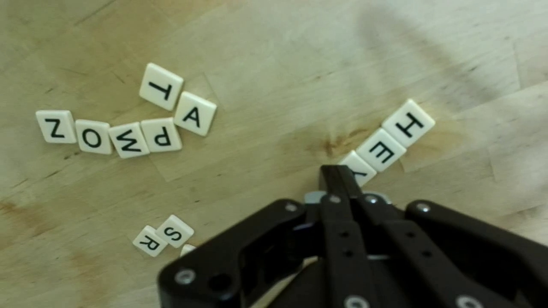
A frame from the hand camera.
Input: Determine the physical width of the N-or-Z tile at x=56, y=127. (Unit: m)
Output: I'd estimate 0.020 m.
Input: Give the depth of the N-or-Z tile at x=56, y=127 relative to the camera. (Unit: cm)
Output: Close to 17.6 cm.
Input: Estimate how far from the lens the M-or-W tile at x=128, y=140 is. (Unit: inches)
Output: It's about 6.9 in away.
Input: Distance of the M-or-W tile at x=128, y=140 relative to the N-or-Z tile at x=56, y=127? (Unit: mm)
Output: I'd say 41 mm.
